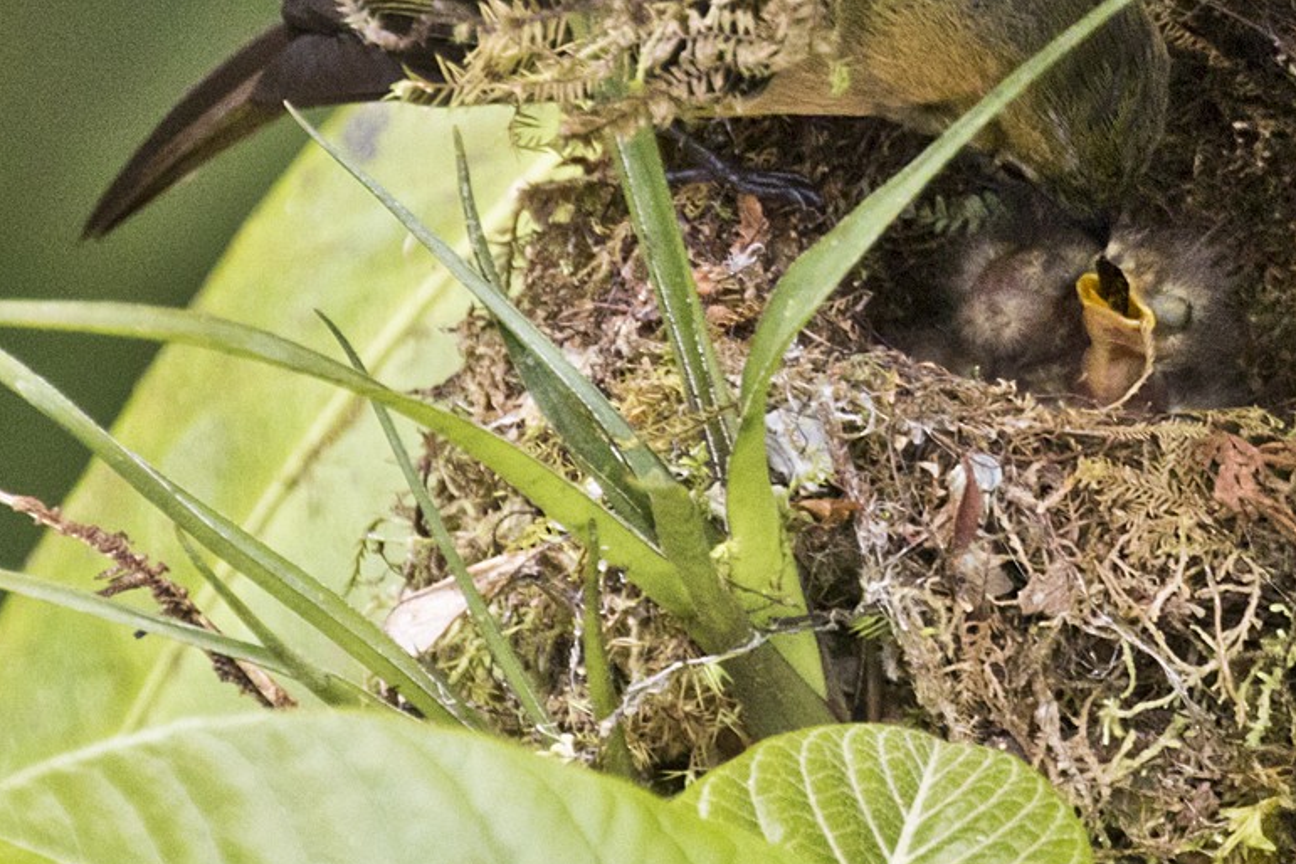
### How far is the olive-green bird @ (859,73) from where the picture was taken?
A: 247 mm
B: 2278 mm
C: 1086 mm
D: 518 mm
A

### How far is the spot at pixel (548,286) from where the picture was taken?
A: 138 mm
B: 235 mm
B

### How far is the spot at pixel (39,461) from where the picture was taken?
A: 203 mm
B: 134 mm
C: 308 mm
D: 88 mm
C

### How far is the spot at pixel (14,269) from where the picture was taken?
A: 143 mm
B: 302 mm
B

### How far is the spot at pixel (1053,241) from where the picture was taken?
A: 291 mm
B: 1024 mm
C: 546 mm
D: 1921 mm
A

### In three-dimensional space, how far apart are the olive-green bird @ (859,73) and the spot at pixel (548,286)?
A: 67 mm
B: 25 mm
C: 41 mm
C

